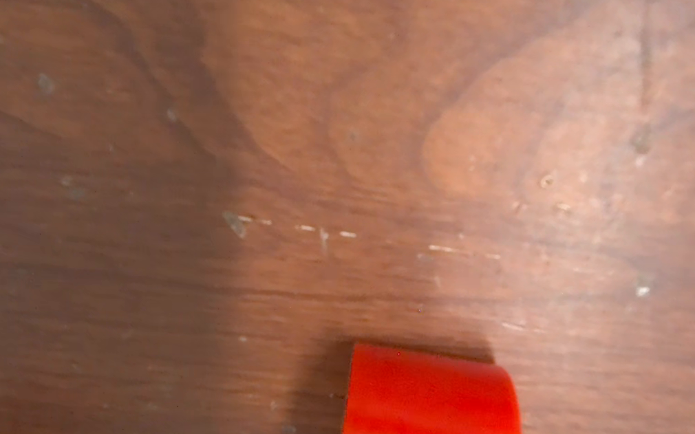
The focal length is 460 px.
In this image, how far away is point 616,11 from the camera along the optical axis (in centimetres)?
8.3

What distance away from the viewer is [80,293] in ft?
0.349

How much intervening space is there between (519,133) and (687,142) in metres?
0.032

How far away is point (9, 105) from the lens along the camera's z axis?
3.91 inches

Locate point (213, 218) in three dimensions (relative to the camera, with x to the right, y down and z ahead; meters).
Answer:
(-0.027, 0.001, 0.100)

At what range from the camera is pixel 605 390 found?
99 mm

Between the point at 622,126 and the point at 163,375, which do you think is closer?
the point at 622,126

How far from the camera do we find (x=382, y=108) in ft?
0.300

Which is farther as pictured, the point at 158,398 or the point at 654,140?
the point at 158,398

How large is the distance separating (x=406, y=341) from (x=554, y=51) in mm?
61

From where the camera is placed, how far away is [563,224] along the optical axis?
0.302ft

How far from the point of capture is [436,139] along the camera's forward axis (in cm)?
9.1

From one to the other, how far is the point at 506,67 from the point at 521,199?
2.3 cm

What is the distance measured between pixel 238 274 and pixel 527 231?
0.062m

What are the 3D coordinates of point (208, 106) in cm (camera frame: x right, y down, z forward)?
(-2.6, -1.9, 9.5)

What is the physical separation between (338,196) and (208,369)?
0.162 feet

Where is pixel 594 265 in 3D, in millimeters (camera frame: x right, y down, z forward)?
(52, 10, 93)

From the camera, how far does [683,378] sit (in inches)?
3.79

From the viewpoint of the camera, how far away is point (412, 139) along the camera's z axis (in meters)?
0.092

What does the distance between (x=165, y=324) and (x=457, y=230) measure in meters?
0.068

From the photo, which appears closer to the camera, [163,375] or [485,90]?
[485,90]
